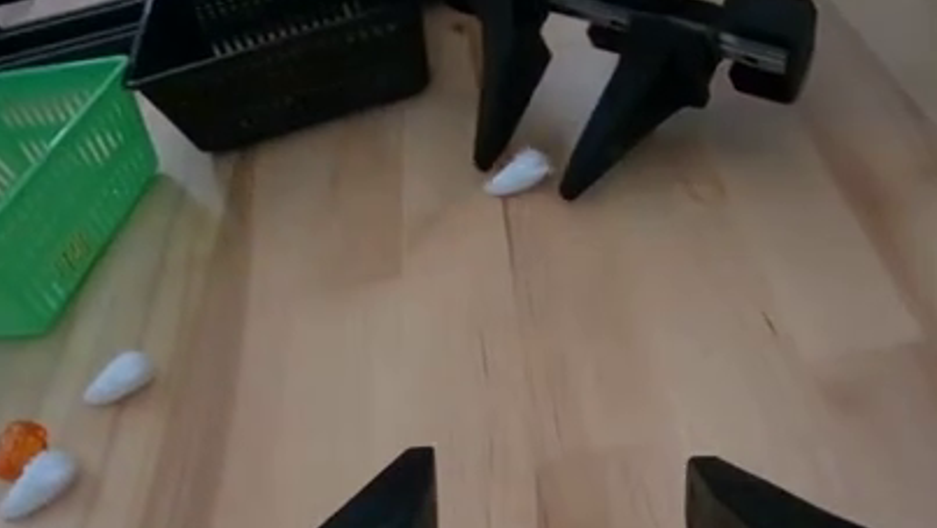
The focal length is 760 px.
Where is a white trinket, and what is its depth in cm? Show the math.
Pixel: (47, 477)
Edge pixels: (4, 518), (68, 454)
Size in the image = √((68 - 4)² + (518 - 454)²) = 91 px
Real size ≈ 3.0 cm
Distance = focal length × real size / size in the image = 760 × 3.0 / 91 = 25.1 cm
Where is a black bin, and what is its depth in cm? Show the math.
Pixel: (280, 45)
Edge pixels: (136, 89), (416, 5)
Size in the image = √((416 - 136)² + (89 - 5)²) = 292 px
Real size ≈ 14.1 cm
Distance = focal length × real size / size in the image = 760 × 14.1 / 292 = 36.7 cm
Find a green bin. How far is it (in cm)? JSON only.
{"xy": [26, 203], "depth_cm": 31.3}
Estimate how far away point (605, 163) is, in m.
0.32
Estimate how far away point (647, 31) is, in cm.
29.3
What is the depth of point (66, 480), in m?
0.27
